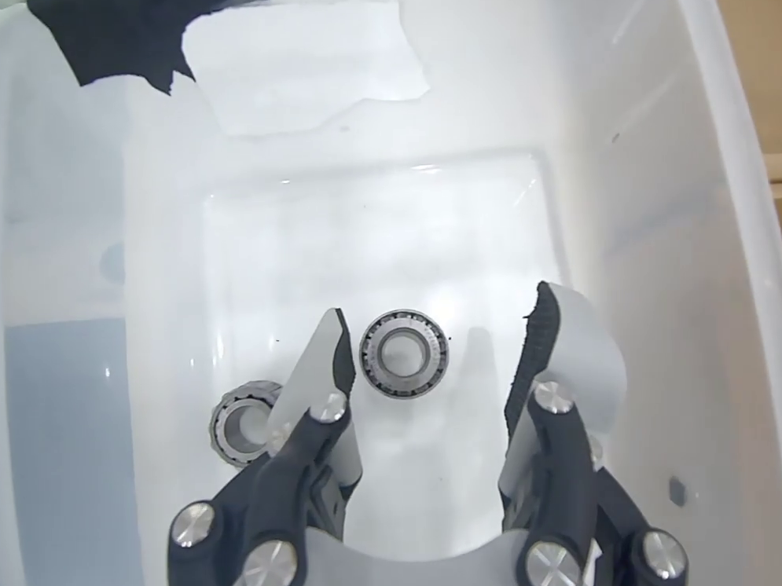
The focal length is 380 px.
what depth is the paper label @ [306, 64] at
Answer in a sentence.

It's about 0.114 metres away.

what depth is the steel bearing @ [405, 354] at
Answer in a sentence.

It's about 0.171 metres away.

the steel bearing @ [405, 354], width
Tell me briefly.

Looks like 0.039 metres.

